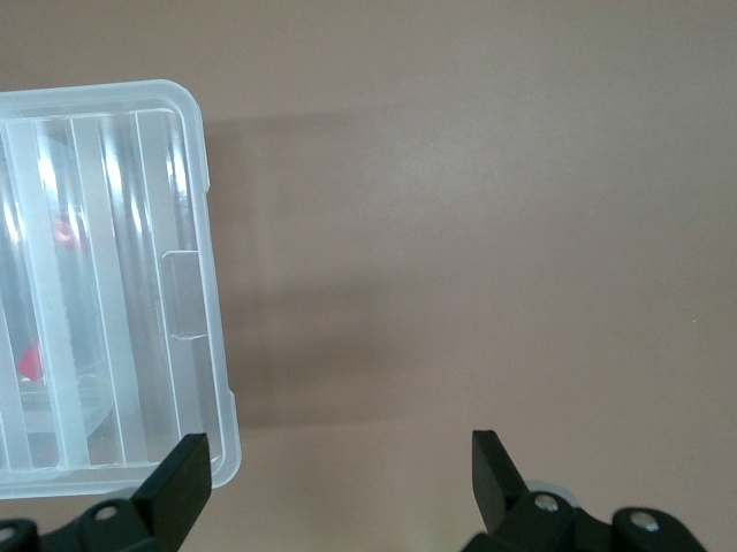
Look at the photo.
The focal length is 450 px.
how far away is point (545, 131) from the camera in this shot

That's 21.8 inches.

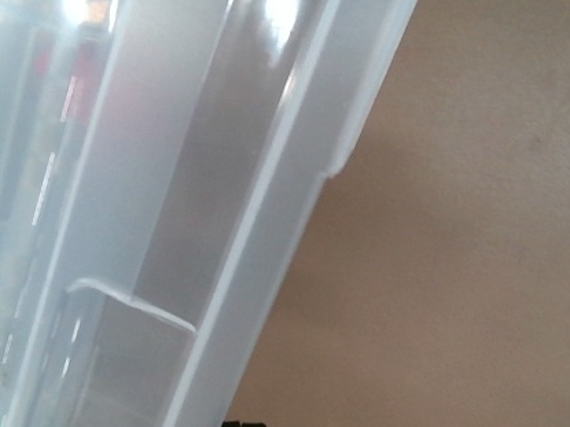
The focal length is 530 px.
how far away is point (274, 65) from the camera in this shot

That's 7.6 inches.

